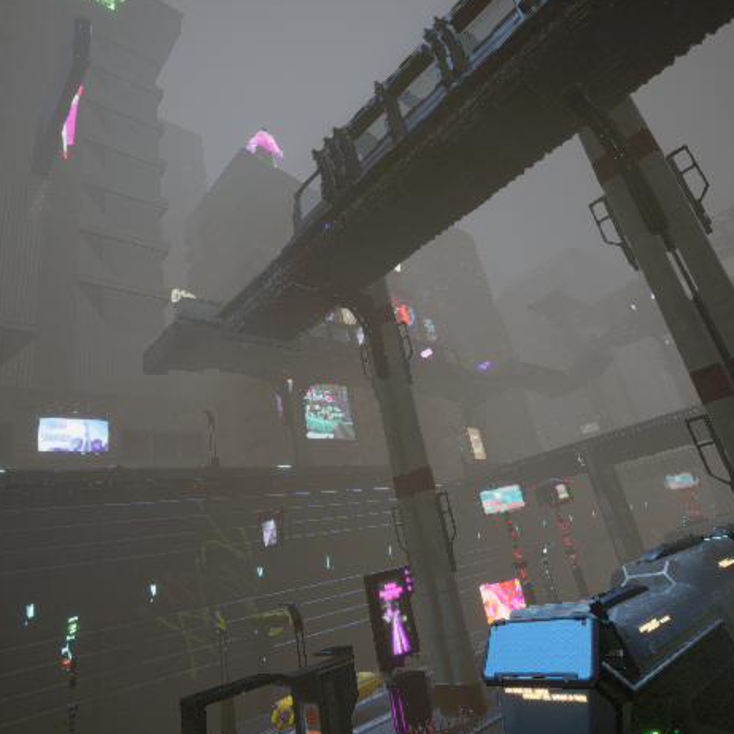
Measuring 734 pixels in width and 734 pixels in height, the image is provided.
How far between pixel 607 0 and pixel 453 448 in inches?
2512

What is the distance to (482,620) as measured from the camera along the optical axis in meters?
43.8

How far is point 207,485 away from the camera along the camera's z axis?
107 ft

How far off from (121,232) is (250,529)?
3599 cm

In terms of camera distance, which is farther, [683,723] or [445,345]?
[445,345]

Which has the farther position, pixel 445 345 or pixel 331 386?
pixel 445 345

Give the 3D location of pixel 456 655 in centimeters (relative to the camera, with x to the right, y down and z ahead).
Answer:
(379, 1220, 2214)

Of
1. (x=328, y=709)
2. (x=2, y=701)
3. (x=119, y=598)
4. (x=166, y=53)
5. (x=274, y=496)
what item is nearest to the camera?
(x=328, y=709)

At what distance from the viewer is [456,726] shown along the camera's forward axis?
816 inches

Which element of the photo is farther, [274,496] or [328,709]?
[274,496]

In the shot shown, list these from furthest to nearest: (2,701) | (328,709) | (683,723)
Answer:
1. (2,701)
2. (328,709)
3. (683,723)

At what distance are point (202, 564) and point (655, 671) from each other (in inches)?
995

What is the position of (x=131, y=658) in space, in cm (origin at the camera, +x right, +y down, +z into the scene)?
(-1177, 1445, 2567)

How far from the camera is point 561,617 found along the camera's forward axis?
1074cm

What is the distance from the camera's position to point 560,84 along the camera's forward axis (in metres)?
17.3

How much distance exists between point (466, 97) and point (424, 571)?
20077 mm

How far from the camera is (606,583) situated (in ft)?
187

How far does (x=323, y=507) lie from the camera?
121 feet

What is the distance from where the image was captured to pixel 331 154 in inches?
880

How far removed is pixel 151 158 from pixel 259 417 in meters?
34.1

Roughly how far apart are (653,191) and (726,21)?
17.7 feet

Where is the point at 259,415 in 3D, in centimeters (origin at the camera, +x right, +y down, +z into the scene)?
(-1055, 464, 4985)

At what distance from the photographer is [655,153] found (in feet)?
60.2
